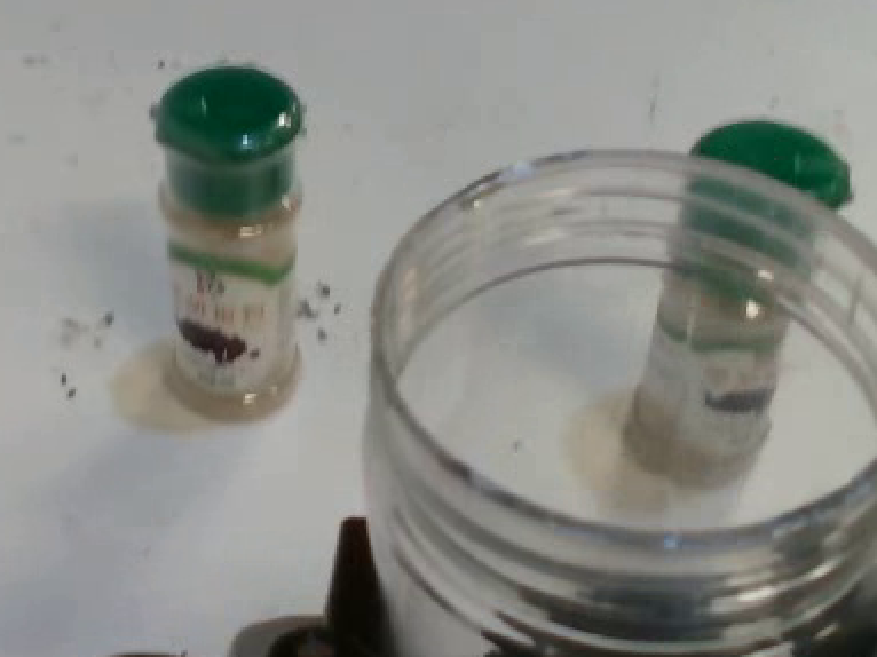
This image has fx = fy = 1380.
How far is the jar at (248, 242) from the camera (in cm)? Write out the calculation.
True span ≈ 3.3 cm
Edges: (170, 242), (294, 242)
Span in the image = 294 − 170 = 124 px
Distance = focal length × true span / span in the image = 1380 × 3.3 / 124 = 36.7 cm
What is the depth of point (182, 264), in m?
0.371
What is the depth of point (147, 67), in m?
0.532
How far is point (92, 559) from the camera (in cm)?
37.6
